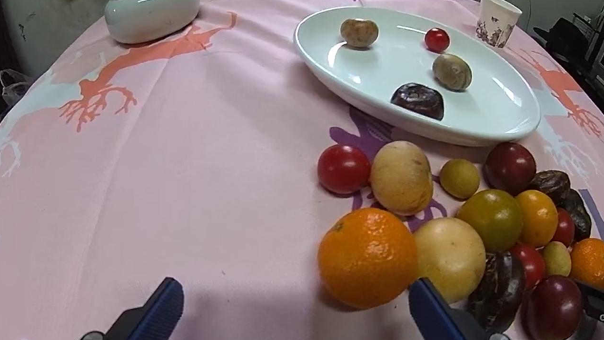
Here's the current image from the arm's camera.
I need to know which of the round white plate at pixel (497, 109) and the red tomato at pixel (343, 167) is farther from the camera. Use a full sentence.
As for the round white plate at pixel (497, 109) and the red tomato at pixel (343, 167), the farther away is the round white plate.
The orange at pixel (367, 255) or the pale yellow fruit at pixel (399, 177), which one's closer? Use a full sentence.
For the pale yellow fruit at pixel (399, 177) versus the orange at pixel (367, 255), closer to the camera is the orange.
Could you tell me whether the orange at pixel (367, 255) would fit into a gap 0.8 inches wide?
no
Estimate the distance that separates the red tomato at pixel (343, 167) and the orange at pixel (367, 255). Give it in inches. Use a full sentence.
In the real scene, the red tomato at pixel (343, 167) and the orange at pixel (367, 255) are separated by 2.4 inches, point to point.
